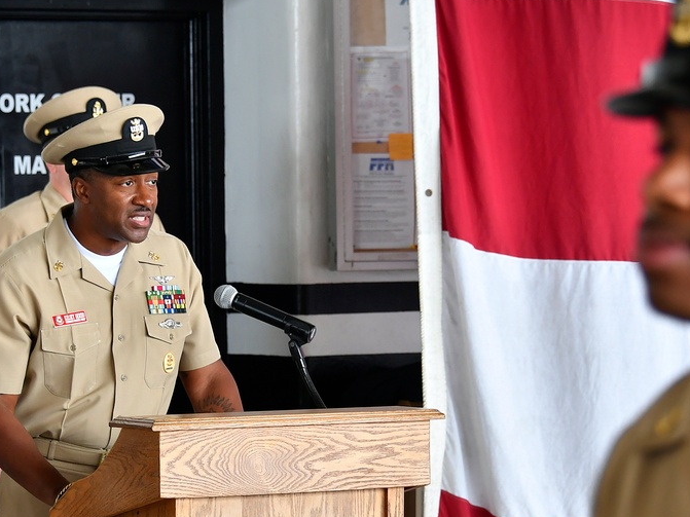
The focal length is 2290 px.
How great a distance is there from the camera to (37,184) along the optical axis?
751 centimetres

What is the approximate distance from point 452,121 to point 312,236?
1.94 m

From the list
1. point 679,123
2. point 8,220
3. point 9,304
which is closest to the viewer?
point 679,123

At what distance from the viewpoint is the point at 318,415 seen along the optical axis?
4.03m

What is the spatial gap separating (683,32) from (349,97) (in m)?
5.87

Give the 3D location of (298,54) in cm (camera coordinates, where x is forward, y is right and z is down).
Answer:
(733, -15, -65)

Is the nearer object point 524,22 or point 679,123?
point 679,123

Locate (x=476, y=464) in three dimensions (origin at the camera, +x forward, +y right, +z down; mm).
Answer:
(5550, 319, 498)

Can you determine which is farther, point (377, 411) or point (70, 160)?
point (70, 160)

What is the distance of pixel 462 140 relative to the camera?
554 centimetres

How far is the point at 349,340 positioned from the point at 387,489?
327cm

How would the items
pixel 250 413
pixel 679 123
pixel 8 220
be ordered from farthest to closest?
pixel 8 220, pixel 250 413, pixel 679 123

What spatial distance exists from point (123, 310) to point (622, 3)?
1.44 metres

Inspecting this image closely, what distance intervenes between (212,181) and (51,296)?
2603mm

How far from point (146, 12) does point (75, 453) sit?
2902 millimetres

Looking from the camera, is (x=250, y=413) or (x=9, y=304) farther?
(x=9, y=304)

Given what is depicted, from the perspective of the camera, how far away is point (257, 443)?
3.96m

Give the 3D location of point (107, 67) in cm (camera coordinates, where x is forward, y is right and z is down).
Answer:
(764, -79, -64)

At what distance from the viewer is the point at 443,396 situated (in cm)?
555

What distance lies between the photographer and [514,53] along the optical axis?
5.62m

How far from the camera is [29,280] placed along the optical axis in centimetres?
505

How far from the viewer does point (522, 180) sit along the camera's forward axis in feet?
18.3

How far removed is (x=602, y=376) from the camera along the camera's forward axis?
542 cm
